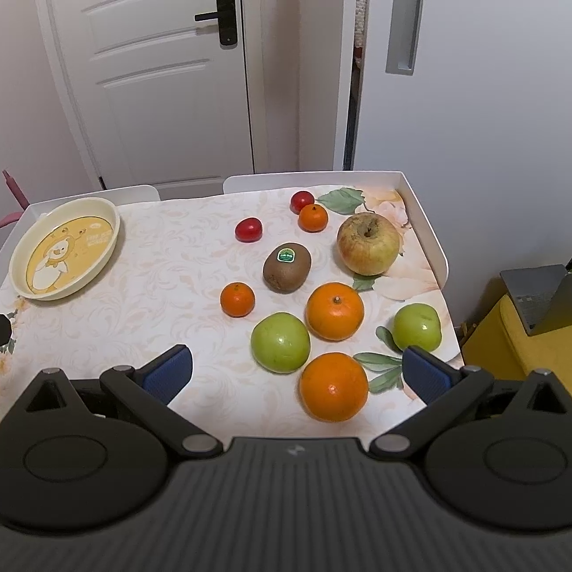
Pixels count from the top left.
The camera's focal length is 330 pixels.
Please identify which of the kiwi and the yellow stool is nearest the camera. Of the two, the kiwi and the yellow stool, the one nearest the camera is the kiwi.
Please identify which of the yellowish apple and the cream plate is nearest the camera. Of the two, the yellowish apple and the cream plate, the one nearest the camera is the yellowish apple.
34 mm: is the yellowish apple wider than that? Yep
How much distance separates the camera from the laptop? The scene depth at the laptop is 578 mm.
